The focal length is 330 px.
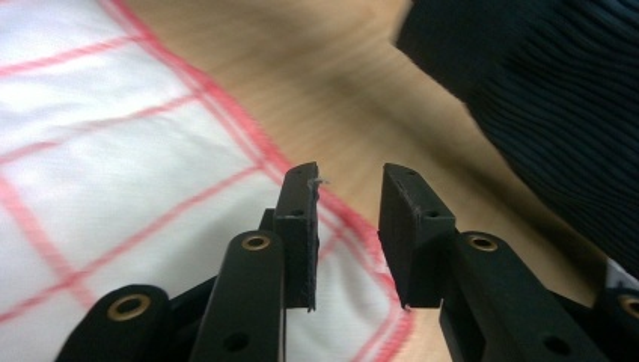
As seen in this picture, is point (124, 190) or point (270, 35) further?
point (270, 35)

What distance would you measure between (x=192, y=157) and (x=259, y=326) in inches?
4.46

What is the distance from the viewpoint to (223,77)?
0.179m

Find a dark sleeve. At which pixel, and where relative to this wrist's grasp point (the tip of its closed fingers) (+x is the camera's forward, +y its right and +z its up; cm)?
(543, 97), offset (3.0, 8.8, 4.3)

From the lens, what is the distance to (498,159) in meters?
0.227

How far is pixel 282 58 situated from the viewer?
0.673 feet

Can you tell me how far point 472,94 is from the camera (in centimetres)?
16.1

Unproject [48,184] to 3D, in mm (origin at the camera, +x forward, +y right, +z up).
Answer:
(121, -100, -2)

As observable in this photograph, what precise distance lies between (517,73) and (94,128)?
7.30 inches

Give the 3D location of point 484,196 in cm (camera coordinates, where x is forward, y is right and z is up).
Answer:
(20.1, 10.3, -1.0)

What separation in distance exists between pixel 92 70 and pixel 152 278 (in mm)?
106

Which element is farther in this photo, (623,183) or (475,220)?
(475,220)

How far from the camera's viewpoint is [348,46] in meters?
0.238

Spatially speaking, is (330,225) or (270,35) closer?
(330,225)

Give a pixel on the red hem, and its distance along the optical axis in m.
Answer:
(249, 142), 0.162 m

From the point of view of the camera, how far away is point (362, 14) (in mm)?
269

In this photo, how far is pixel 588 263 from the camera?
7.92 inches

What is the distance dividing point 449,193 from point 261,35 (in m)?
0.154

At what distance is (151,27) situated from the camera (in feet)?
0.592
